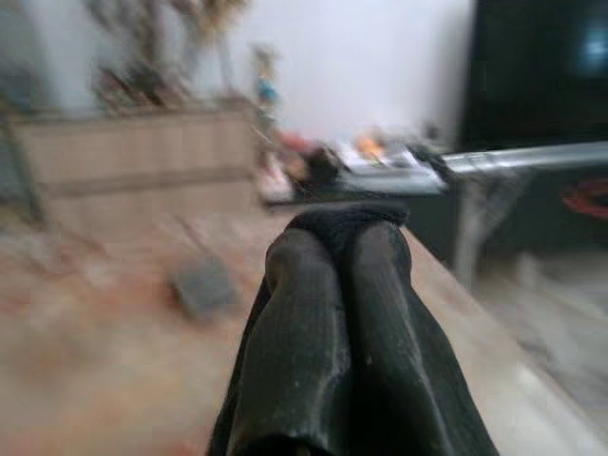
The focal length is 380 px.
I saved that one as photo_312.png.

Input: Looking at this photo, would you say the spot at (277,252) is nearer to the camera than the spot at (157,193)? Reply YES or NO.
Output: YES.
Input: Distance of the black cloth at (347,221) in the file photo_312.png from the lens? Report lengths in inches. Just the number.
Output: 3.9
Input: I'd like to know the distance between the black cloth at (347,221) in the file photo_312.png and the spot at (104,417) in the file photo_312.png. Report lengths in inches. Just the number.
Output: 11.6
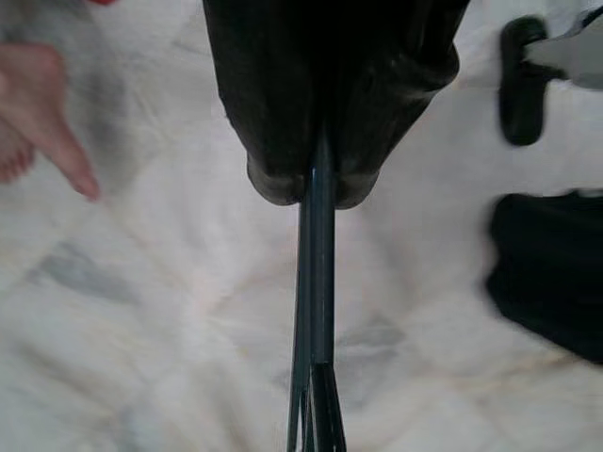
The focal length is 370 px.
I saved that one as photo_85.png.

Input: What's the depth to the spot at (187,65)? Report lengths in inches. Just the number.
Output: 24.2
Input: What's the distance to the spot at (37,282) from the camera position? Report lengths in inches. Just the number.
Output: 28.6
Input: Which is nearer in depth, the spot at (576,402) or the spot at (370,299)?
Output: spot at (370,299)
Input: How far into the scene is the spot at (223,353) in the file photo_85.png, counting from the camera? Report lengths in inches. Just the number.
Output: 26.9
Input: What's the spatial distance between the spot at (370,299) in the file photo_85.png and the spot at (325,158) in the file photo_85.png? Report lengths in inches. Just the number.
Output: 23.5
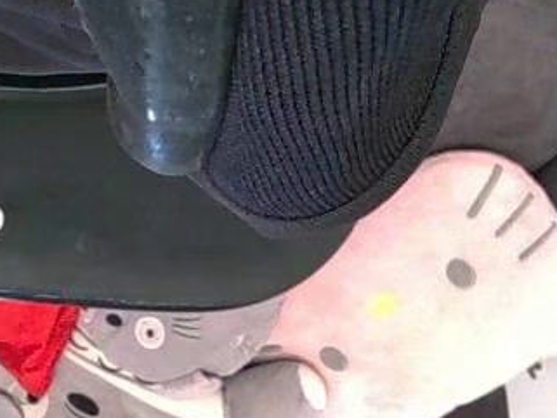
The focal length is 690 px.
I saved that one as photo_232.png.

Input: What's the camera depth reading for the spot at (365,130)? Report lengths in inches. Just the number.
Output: 2.9
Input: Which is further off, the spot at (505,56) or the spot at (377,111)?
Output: spot at (505,56)
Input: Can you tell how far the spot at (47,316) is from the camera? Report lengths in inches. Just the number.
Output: 31.3
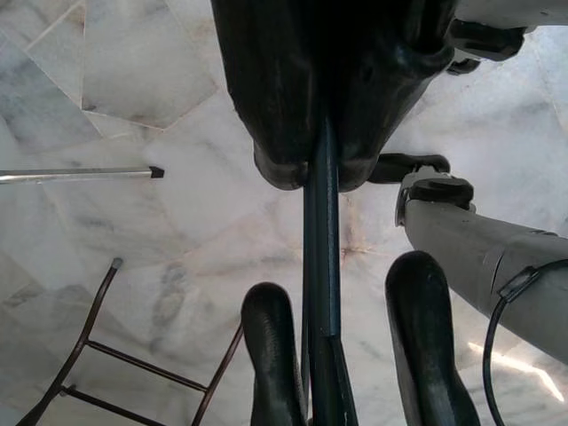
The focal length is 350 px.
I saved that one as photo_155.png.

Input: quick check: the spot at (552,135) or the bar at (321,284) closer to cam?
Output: bar at (321,284)
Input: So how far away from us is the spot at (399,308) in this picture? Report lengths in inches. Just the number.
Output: 3.7
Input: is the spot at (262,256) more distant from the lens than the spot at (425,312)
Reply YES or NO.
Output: YES.
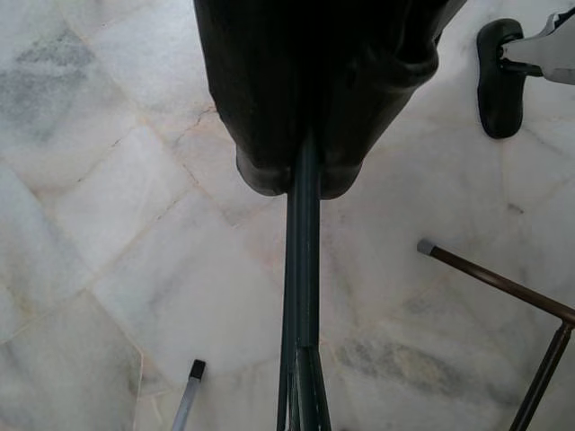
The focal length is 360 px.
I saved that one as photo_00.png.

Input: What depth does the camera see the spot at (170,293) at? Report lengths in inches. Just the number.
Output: 25.8
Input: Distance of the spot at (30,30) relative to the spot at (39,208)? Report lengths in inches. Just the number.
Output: 12.1
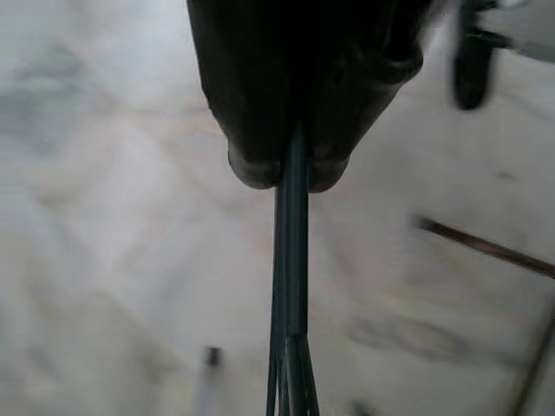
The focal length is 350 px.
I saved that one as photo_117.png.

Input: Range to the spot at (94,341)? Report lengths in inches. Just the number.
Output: 28.7
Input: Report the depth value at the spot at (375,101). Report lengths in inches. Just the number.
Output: 2.6
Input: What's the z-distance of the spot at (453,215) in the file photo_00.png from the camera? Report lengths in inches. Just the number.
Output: 25.0
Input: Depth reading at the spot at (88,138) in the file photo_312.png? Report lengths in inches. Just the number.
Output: 36.2
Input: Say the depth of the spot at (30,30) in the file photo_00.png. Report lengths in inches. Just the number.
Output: 23.7
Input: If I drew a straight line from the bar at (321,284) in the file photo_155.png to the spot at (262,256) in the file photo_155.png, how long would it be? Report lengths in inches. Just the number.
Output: 33.2
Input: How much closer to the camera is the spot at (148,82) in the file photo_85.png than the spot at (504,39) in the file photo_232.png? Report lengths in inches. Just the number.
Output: 6.5
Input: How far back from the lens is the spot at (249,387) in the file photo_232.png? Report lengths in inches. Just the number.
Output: 34.0
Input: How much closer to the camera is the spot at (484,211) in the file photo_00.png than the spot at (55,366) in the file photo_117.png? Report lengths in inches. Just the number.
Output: 4.2
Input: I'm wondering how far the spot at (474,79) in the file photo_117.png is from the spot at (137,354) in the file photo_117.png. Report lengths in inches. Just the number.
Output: 32.4
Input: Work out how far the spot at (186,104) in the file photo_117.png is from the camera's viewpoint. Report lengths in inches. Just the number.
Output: 23.7
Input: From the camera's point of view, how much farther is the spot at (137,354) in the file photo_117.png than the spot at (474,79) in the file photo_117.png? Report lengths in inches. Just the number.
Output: 6.3
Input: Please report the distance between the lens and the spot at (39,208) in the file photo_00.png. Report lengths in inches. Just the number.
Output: 25.3
